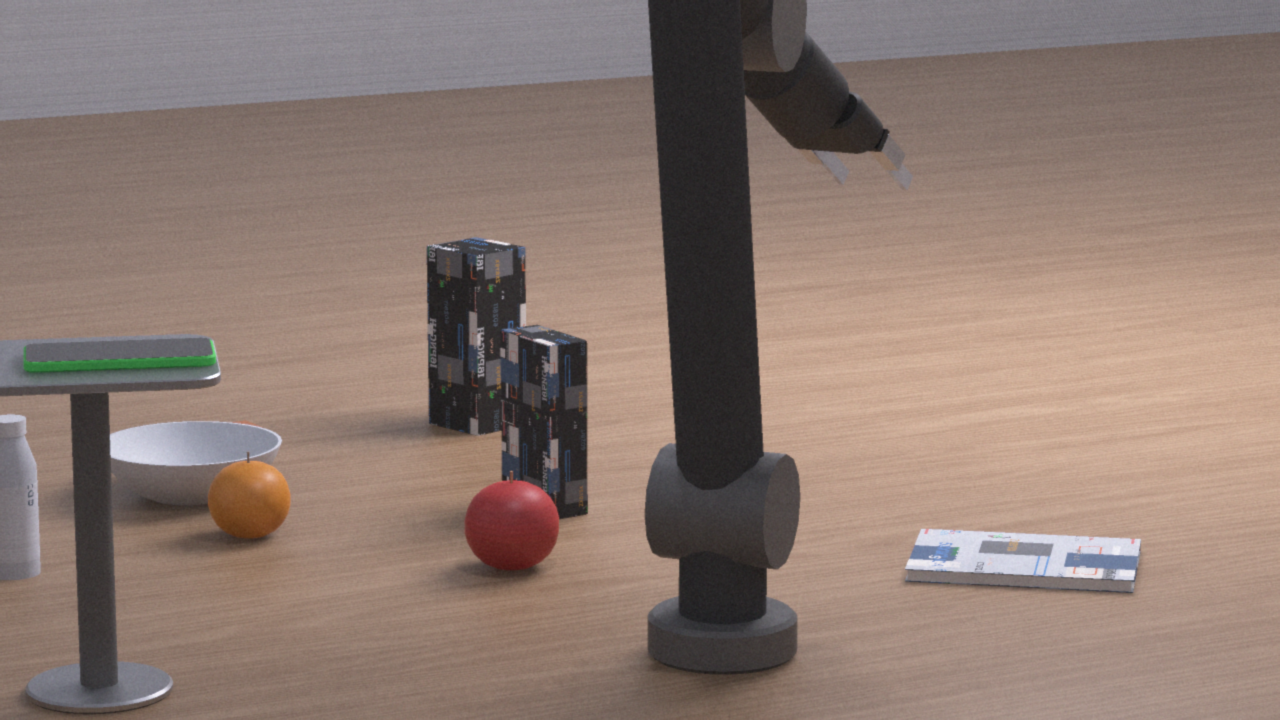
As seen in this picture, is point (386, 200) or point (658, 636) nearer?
point (658, 636)

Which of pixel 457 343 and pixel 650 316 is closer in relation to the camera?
pixel 457 343

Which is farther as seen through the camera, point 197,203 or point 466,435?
point 197,203

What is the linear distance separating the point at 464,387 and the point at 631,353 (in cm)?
40.9

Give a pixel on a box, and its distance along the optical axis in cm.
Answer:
[470, 328], 357.7 cm

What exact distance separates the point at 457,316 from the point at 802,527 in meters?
0.507

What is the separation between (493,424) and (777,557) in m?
0.817

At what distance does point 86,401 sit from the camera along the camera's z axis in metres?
2.718

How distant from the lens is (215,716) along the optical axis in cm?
272.5

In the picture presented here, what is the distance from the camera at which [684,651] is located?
2.828 metres

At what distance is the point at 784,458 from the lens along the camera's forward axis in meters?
2.833

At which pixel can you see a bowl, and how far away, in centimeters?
[185, 457], 342.8 centimeters

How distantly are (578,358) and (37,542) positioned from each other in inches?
20.39

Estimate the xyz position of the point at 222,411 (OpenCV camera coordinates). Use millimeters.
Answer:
(-431, 53, 3700)

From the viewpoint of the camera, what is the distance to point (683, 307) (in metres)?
2.764

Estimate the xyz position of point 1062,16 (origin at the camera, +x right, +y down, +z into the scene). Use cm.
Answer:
(76.0, -61.8, 644.5)

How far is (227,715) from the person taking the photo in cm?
272.8

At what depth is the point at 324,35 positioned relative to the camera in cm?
582.5

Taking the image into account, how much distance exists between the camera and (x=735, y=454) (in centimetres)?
280.3
